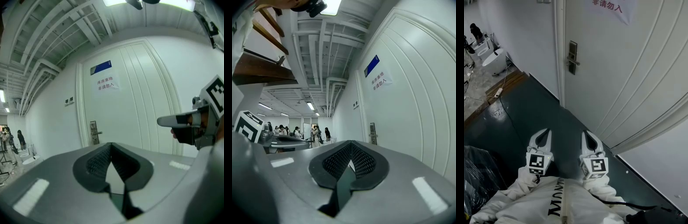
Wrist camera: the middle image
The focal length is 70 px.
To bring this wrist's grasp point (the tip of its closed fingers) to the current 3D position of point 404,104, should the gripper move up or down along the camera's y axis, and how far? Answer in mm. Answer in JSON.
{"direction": "up", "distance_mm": 99}

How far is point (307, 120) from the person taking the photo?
394.5 centimetres

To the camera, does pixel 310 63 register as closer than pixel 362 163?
No

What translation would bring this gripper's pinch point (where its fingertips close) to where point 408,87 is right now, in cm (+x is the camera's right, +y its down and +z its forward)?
(39.5, -20.7, 17.8)

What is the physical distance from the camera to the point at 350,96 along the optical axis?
1309 millimetres

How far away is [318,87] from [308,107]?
5.998ft

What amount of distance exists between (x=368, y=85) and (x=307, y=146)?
799 millimetres

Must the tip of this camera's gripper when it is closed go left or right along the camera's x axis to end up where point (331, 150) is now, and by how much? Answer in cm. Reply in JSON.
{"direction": "left", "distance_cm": 2.4}

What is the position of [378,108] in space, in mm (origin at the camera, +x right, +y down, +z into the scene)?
(329, -31, 581)

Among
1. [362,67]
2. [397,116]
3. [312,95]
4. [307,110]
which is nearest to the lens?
[397,116]

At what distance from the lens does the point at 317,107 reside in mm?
3434

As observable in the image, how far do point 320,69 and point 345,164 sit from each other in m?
1.578

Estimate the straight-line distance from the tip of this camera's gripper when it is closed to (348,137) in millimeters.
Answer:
1496

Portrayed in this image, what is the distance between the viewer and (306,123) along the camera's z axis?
311.6 centimetres

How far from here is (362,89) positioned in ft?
2.809

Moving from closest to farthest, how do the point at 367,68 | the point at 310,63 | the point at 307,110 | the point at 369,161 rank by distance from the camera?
the point at 369,161 < the point at 367,68 < the point at 310,63 < the point at 307,110

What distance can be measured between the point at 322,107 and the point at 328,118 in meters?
0.771

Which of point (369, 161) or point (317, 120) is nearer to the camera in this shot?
point (369, 161)

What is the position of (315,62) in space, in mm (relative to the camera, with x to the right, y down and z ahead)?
(-604, -998, 1126)

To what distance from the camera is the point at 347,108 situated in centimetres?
151.4

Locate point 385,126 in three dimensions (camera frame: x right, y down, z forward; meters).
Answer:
(0.352, 0.126, 0.496)

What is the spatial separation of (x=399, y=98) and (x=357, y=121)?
2.438 feet

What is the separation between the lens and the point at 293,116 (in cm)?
375.4

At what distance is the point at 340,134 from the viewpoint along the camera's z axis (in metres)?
2.302

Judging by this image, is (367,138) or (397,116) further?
(367,138)

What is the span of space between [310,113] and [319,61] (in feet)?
11.088

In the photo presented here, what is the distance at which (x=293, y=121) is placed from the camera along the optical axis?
3873 mm
